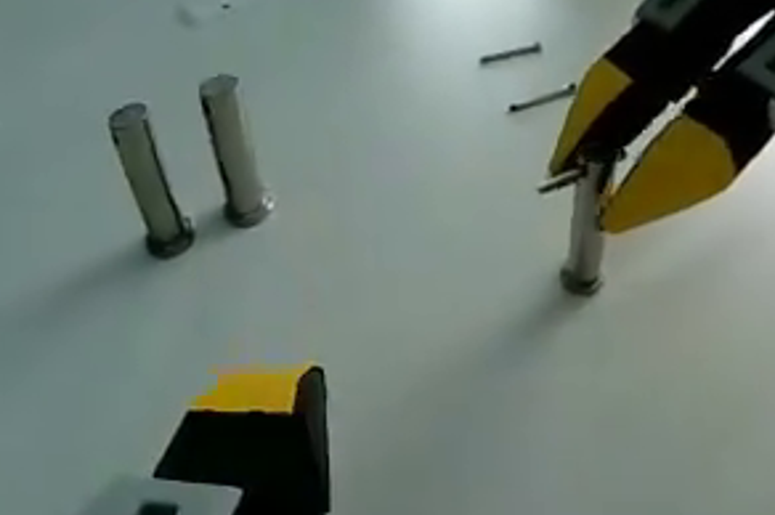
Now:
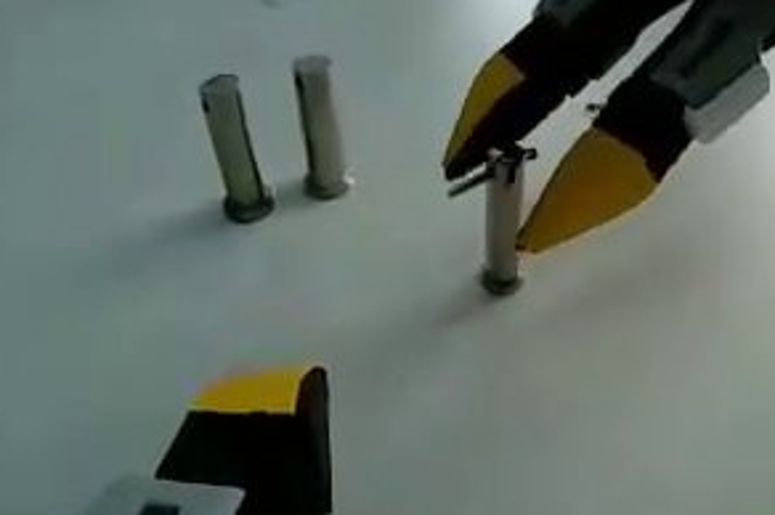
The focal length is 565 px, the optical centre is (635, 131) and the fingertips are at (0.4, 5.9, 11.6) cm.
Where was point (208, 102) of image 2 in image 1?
[117, 134]
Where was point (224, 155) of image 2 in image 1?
[139, 189]
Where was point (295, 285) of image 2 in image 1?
[220, 318]
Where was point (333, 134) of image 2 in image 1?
[245, 157]
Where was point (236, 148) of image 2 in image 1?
[150, 180]
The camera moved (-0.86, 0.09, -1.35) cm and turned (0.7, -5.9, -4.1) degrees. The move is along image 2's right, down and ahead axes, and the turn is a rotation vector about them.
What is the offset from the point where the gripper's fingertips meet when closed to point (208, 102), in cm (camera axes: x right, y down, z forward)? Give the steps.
In image 1: (117, 134)
Lens distortion: too large to triangulate
Depth by eye: about 18.1 cm
Right of the camera: about -17.4 cm
Down from the camera: about -1.2 cm
Offset = (right, down, depth) - fingertips = (-17.4, -1.2, 18.1) - (0.4, 5.9, 11.6) = (-17.8, -7.1, 6.5) cm
Would closing now pinch that exact spot? no
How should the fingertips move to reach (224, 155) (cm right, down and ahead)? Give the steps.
In image 1: (139, 189)
Lens distortion: too large to triangulate
Depth by eye: about 19.5 cm
Right of the camera: about -17.7 cm
Down from the camera: about 1.0 cm
Offset = (right, down, depth) - fingertips = (-17.7, 1.0, 19.5) - (0.4, 5.9, 11.6) = (-18.1, -4.9, 7.9) cm
Would closing now pinch that exact spot? no
